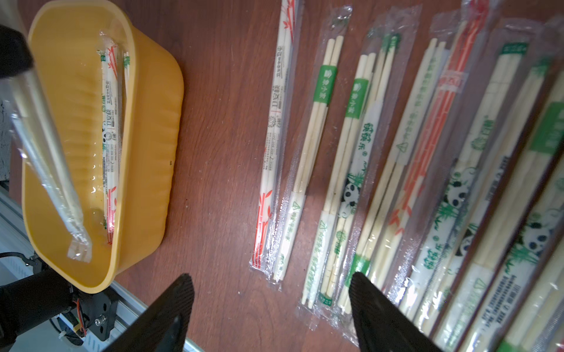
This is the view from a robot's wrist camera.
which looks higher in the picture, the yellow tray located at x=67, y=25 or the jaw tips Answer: the yellow tray located at x=67, y=25
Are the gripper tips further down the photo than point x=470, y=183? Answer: yes
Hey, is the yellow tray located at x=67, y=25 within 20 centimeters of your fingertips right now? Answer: no
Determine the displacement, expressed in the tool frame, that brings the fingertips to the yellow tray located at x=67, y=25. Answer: 21.1 centimeters left, 12.5 centimeters up, 17.6 centimeters forward
